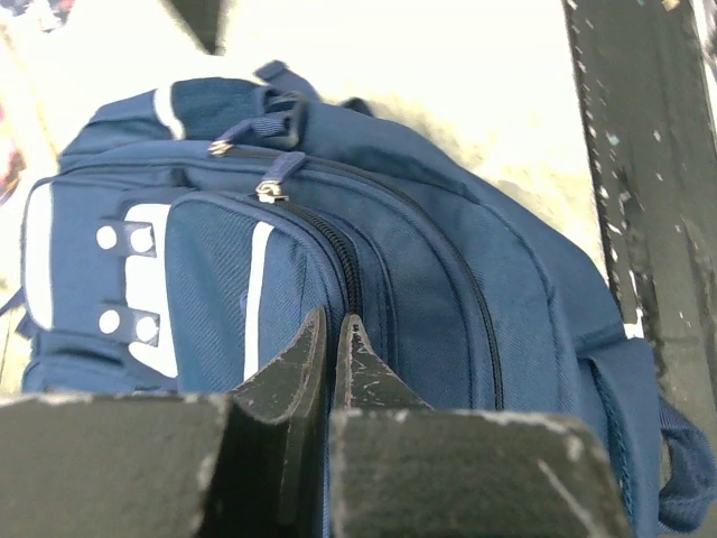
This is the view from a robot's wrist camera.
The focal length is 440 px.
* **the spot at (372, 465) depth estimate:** 3.1 cm
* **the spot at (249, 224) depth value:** 17.8 cm
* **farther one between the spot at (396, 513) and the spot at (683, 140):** The spot at (683, 140)
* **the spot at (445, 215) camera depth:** 20.6 cm
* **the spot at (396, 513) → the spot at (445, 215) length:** 18.6 cm
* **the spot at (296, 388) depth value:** 8.4 cm
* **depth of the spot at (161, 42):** 39.3 cm
